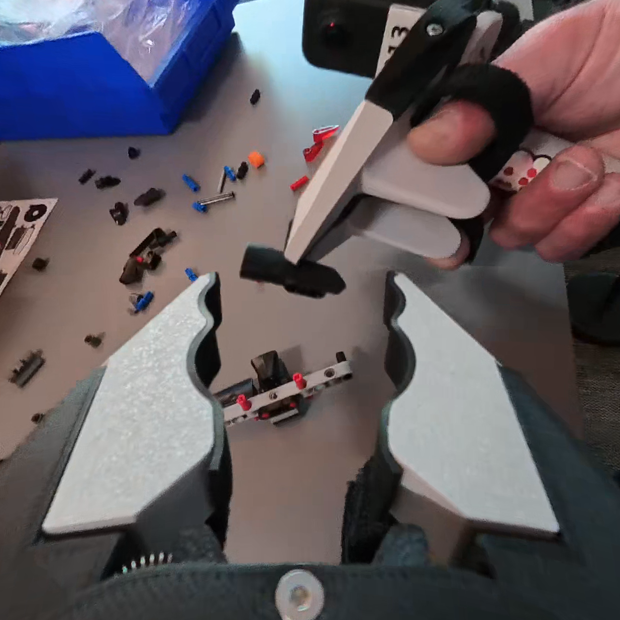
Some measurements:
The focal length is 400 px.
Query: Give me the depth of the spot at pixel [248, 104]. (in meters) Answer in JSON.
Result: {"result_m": 0.393}
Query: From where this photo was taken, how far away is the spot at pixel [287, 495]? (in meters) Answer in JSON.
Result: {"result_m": 0.207}
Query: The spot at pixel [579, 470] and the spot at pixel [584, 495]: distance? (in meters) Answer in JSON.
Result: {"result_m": 0.005}
